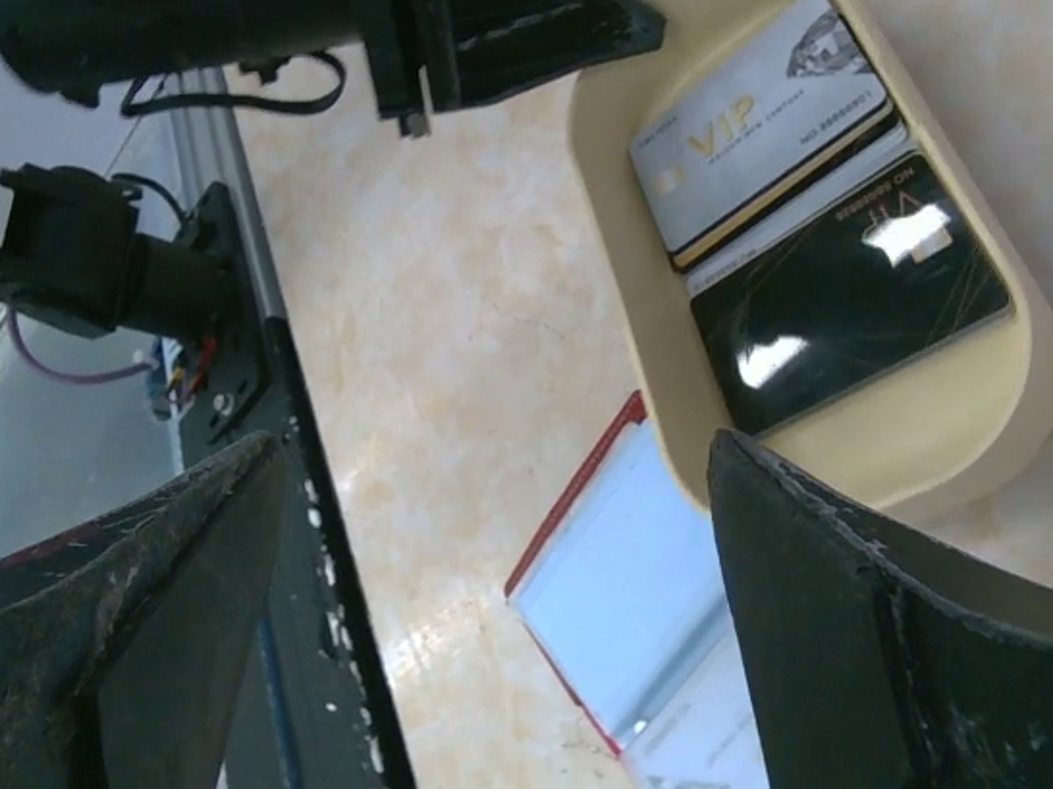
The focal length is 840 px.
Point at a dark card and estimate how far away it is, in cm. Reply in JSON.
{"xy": [878, 278], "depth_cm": 24.1}
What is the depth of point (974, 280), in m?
0.22
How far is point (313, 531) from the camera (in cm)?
44.1
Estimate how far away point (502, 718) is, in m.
0.33
